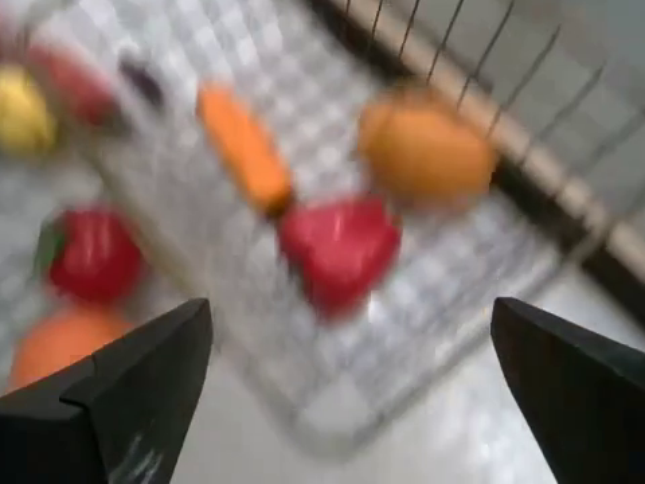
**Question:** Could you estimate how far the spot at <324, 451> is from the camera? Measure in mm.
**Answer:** I'd say 287 millimetres.

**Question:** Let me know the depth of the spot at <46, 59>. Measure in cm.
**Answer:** The depth is 34.8 centimetres.

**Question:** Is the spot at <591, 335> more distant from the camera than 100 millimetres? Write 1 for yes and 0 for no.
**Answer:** 0

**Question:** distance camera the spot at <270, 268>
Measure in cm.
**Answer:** About 32.2 centimetres from the camera.

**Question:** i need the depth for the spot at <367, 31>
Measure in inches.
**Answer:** About 13.9 inches.

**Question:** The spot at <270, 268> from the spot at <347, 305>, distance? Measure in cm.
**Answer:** roughly 7.9 centimetres

